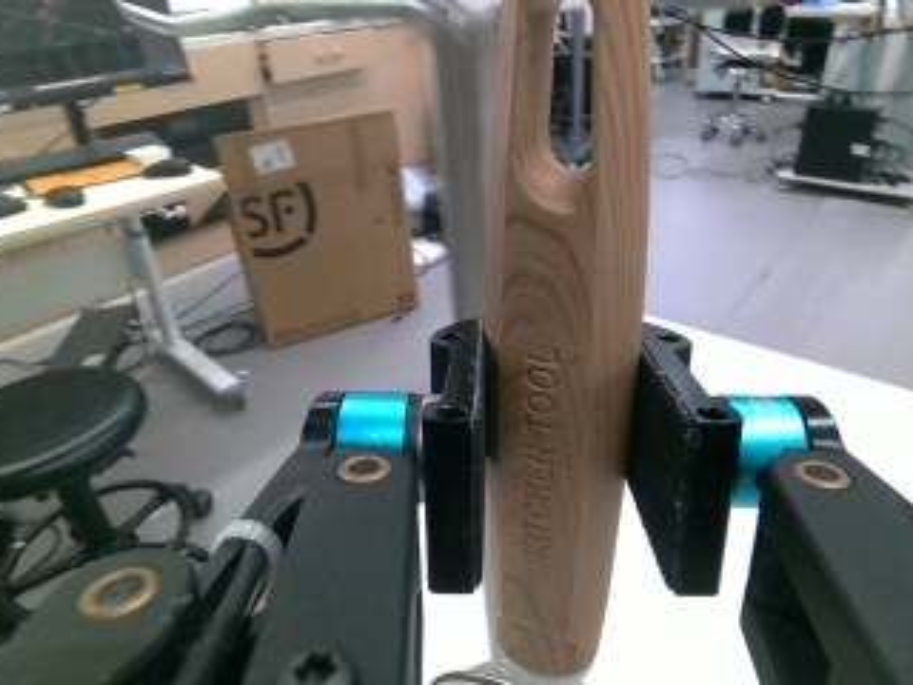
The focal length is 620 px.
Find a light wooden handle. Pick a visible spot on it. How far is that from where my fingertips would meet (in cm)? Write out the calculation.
Where the fingertips would meet: pixel (546, 383), depth ~ 11.4 cm
Light wooden handle: pixel (572, 212), depth ~ 8.4 cm
Forward = object depth - fingertip depth = 8.4 - 11.4 = -3.0 cm
Right of the fingertips ~ 0.1 cm
Down from the fingertips ~ -2.5 cm
Total distance = sqrt(forward**2 + right**2 + down**2) = sqrt((-3.0)**2 + 0.1**2 + (-2.5)**2) = 3.9 cm
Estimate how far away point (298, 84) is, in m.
2.608
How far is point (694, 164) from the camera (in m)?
3.518
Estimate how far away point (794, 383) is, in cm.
66.3
